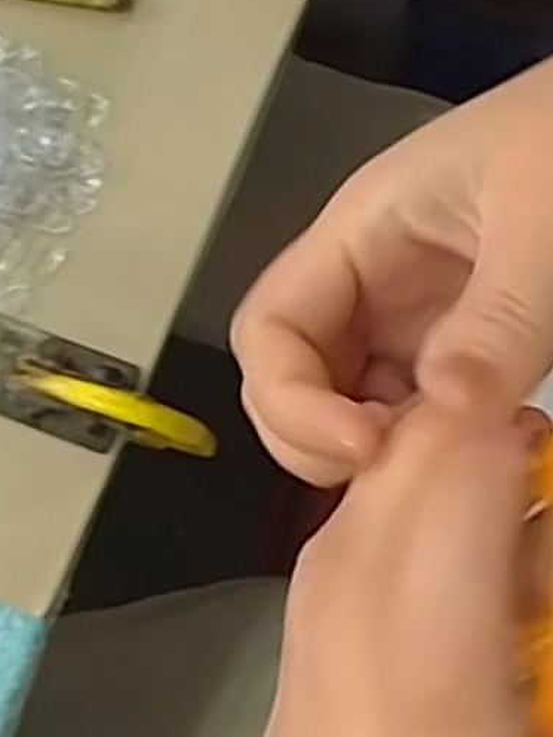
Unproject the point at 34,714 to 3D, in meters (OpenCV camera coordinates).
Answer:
(-0.110, 0.154, 0.481)

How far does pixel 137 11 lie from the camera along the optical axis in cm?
35.0

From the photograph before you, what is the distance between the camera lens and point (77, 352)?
319mm

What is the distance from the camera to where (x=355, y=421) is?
204 mm

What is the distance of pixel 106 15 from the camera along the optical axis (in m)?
0.349

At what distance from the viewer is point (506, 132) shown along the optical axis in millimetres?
218

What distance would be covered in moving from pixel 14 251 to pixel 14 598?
10.7 centimetres

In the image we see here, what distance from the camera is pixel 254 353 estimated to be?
0.723 feet

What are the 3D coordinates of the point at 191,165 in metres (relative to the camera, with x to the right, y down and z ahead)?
(-0.029, -0.068, 0.338)

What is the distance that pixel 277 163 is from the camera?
1.809ft

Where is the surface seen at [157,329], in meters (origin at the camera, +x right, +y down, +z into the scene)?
(-0.038, -0.013, 0.325)

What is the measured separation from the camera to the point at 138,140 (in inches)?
13.33

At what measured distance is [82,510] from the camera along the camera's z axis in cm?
31.1
